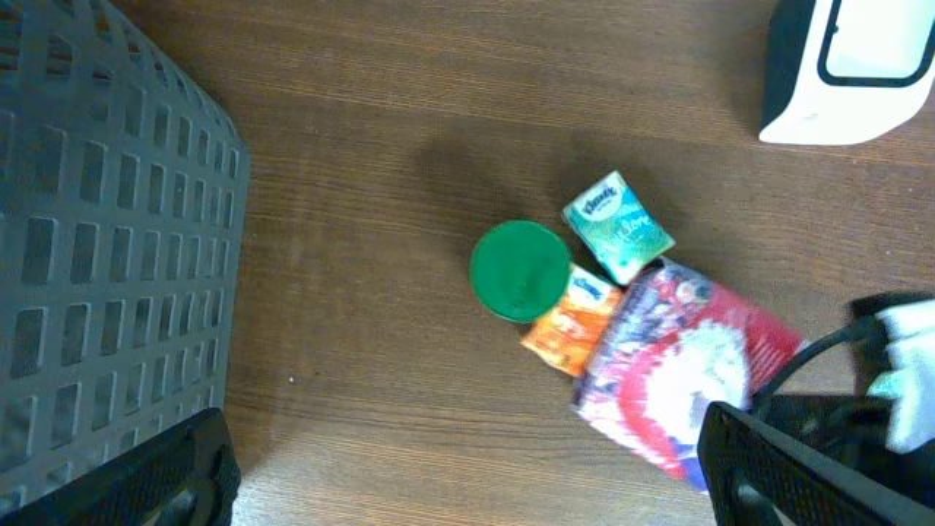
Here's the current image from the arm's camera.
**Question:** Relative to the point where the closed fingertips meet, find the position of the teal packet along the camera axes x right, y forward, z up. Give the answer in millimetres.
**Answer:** (121, 263, 52)

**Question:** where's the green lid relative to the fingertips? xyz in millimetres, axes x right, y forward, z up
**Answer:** (34, 215, 36)

